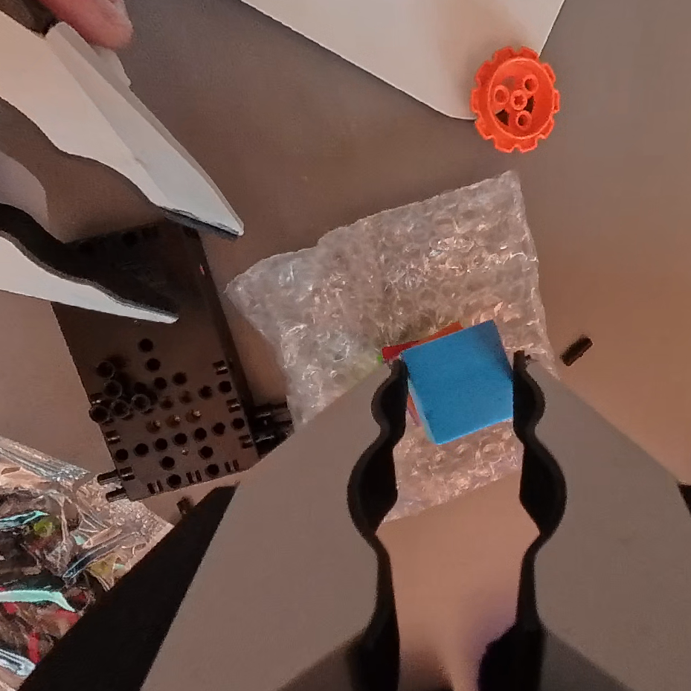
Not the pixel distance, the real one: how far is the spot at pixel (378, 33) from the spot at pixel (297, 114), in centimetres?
4.8 cm

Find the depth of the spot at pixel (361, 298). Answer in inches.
9.9 in

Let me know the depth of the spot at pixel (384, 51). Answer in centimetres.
27.3 cm

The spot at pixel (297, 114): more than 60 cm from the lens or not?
no

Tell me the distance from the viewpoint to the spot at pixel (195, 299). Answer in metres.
0.260 m

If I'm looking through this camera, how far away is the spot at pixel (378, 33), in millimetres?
273 mm

